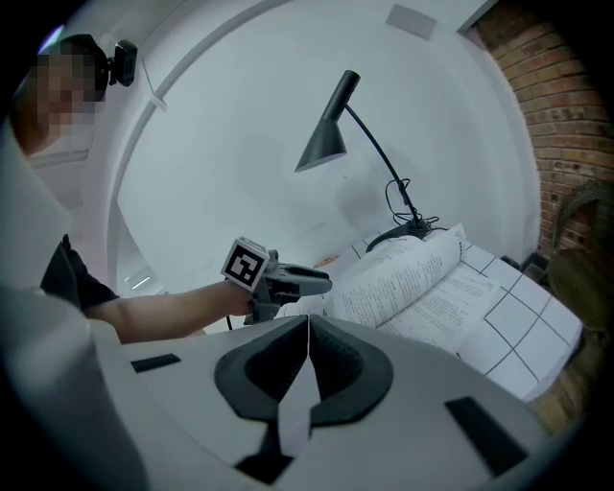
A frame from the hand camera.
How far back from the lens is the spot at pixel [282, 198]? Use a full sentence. In this image, the depth of the spot at pixel [282, 198] is roughly 58.2 centimetres.
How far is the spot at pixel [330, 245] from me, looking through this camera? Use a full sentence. In this image, the depth of the spot at pixel [330, 245] is roughly 62.4 centimetres.
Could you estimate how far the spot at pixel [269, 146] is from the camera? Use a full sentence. Along the camera's viewing axis, the spot at pixel [269, 146] is 51.2 centimetres out.
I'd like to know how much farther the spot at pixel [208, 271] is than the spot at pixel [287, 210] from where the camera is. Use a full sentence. The camera's distance to the spot at pixel [208, 271] is greater than its distance to the spot at pixel [287, 210] by 17.7 centimetres.
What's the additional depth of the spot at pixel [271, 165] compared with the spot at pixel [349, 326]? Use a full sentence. Along the viewing axis, the spot at pixel [271, 165] lies beyond the spot at pixel [349, 326] by 45.3 centimetres.
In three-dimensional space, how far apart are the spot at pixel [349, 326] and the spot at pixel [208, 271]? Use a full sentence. Going straight from the spot at pixel [349, 326] to the spot at pixel [208, 271] covers 94.4 centimetres.
